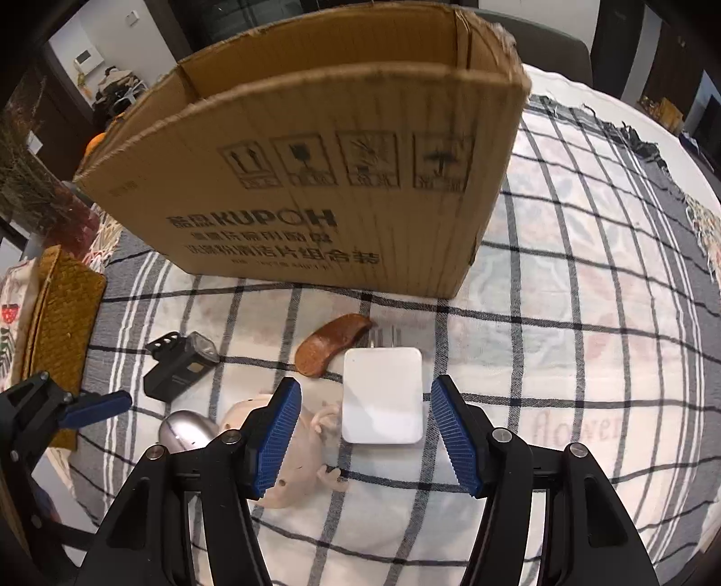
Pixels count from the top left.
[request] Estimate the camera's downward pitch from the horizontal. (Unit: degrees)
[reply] 65
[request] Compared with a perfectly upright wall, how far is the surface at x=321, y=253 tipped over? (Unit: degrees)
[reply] 2
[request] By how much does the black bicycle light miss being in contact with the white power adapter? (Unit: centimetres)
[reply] 9.9
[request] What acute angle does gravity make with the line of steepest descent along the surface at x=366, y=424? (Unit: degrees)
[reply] 88
